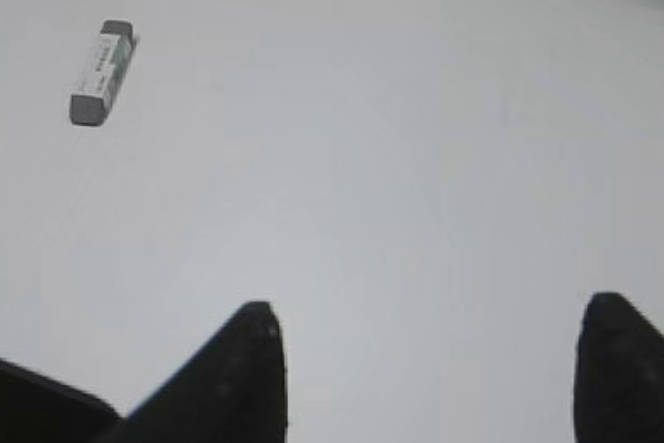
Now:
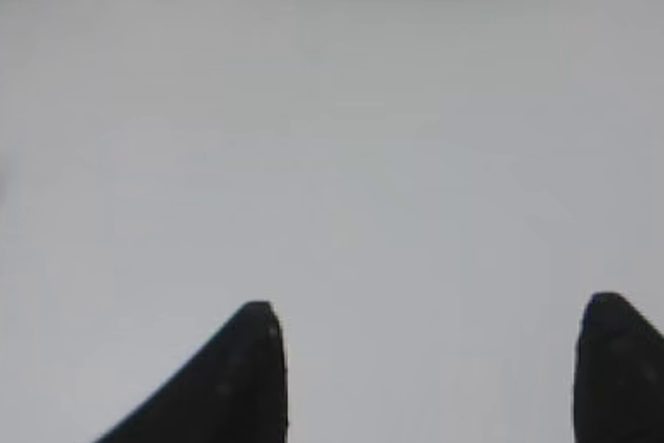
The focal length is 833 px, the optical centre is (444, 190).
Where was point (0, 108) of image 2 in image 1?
[259, 21]
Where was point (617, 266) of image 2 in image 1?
out of view
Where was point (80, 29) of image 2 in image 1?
out of view
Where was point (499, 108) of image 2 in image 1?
out of view
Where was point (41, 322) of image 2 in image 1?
[243, 229]
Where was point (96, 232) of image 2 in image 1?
[311, 161]
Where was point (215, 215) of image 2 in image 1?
[420, 178]
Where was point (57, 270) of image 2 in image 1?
[269, 185]
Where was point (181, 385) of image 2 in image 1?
on the gripper
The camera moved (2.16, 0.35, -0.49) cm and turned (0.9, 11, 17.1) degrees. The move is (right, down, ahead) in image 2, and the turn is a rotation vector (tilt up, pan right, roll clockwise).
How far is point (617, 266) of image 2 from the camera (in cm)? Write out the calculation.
Match in image 1: out of view, so can't triangulate
Depth by eye ≈ 38.5 cm
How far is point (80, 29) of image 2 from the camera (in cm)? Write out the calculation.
Match in image 1: out of view, so can't triangulate
Depth by eye ≈ 46.7 cm
